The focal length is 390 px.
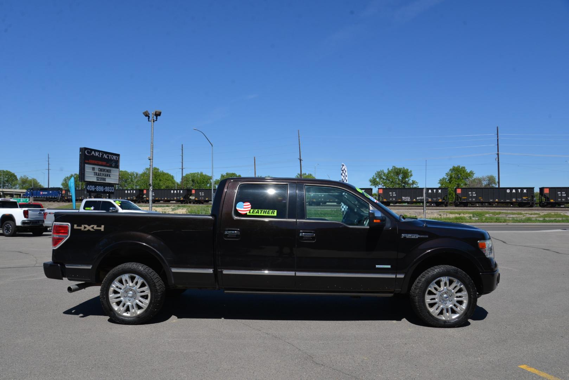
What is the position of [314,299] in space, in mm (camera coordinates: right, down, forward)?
(524, 1926, 6855)

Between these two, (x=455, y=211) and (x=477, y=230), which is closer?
(x=477, y=230)

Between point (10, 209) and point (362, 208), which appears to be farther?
point (10, 209)

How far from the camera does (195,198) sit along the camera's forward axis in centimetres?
6512

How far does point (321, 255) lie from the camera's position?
5152 mm

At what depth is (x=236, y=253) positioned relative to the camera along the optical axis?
5219 mm

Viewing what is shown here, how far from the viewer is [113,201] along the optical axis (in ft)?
54.8

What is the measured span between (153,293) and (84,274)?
1.02m

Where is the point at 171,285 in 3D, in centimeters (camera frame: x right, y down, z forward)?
(-156, 131, 535)

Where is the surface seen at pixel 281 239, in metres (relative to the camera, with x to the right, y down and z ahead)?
(-0.04, 0.66, 5.19)

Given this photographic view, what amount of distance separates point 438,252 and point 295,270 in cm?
191

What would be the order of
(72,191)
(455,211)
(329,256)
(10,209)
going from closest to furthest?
1. (329,256)
2. (10,209)
3. (72,191)
4. (455,211)

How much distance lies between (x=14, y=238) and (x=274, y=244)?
55.9 ft

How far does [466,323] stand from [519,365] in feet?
4.57

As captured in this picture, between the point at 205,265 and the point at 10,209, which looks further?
the point at 10,209

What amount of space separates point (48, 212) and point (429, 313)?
61.8 ft

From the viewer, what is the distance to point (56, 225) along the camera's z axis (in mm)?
5465

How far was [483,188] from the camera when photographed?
52031 millimetres

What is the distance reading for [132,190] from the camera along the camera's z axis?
226 ft

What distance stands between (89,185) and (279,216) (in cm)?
2949

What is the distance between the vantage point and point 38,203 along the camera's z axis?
2044 cm

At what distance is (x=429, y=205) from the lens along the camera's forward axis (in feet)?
186

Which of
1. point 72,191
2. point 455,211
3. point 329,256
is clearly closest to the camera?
point 329,256
